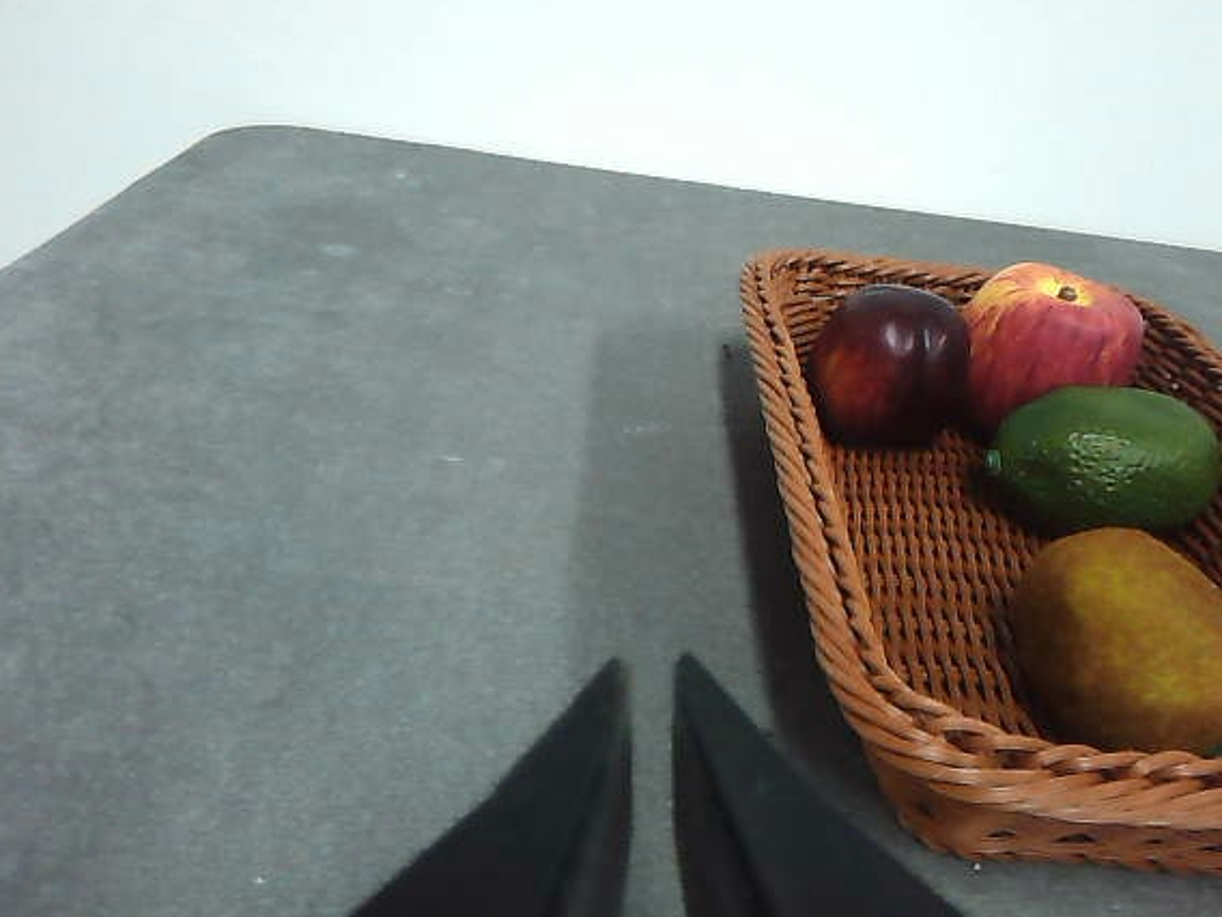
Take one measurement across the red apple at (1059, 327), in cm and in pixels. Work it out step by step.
Real size ≈ 6.5 cm
Edges: (970, 358), (1131, 304)
Size in pixels = sqrt((1131 - 970)^2 + (358 - 304)^2) = 170 px
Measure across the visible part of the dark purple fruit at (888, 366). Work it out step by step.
Real size ≈ 6.3 cm
Edges: (888, 285), (888, 446)
Size in pixels = 446 - 285 = 161 px
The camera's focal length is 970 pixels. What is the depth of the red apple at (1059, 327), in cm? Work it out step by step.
Depth = focal length * real size / size in pixels = 970 * 6.5 / 170 = 37.1 cm
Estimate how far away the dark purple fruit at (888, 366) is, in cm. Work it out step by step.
Depth = focal length * real size / size in pixels = 970 * 6.3 / 161 = 38.0 cm
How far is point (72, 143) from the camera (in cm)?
68.4
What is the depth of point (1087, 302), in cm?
38.2
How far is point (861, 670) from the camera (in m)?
0.214
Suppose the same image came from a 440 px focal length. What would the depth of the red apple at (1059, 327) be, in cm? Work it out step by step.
Depth = focal length * real size / size in pixels = 440 * 6.5 / 170 = 16.8 cm
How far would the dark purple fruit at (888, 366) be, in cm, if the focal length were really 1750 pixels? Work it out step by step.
Depth = focal length * real size / size in pixels = 1750 * 6.3 / 161 = 68.5 cm
